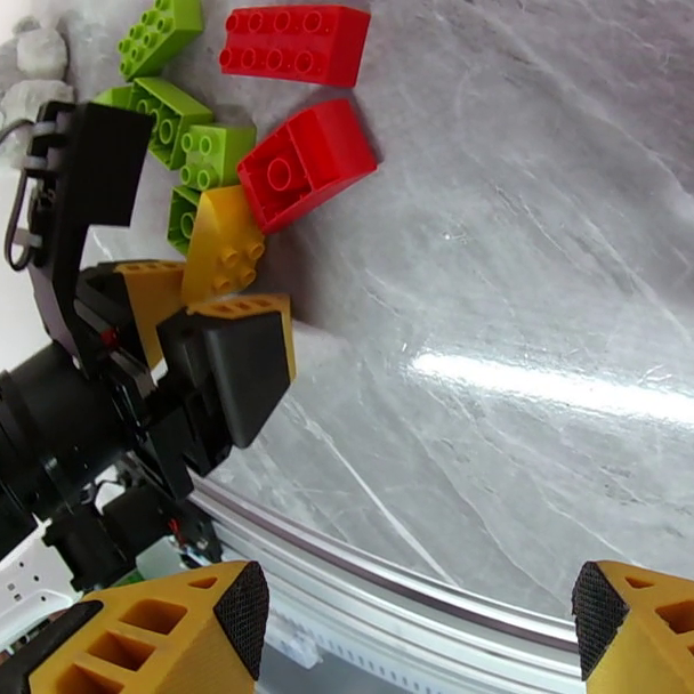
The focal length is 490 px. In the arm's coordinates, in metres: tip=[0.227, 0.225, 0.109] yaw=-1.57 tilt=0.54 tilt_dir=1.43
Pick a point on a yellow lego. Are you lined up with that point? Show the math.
Yellow lego: at (227, 240)
Spot straight below the gripper: (565, 390)
Error right in the image ≈ -0.138 m
Error up in the image ≈ 0.048 m
Image right, in the arm's axes = (cos(yaw), sin(yaw)) = (cos(-1.57), sin(-1.57)) = (0.001, -1.000)
Image up, in the arm's axes = (-sin(yaw), cos(yaw)) = (1.000, 0.001)
Move = error right × image right + error up × image up = -0.138 × (0.001, -1.000) + 0.048 × (1.000, 0.001) = (0.048, 0.138) m
Target = tip + move = (0.227, 0.225) + (0.048, 0.138) = (0.275, 0.363) m
Distance to move = √(0.048² + 0.138²) = 0.146 m
Lined up (within 0.02 m)? 0.146 ≥ 0.02, so no
